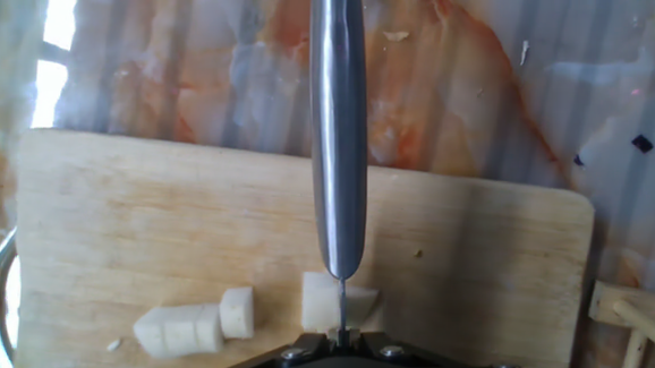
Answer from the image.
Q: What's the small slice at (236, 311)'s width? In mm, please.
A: 18
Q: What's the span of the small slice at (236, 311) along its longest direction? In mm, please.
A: 27
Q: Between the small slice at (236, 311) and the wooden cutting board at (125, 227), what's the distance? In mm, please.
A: 88
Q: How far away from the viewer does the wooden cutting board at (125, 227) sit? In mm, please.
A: 301
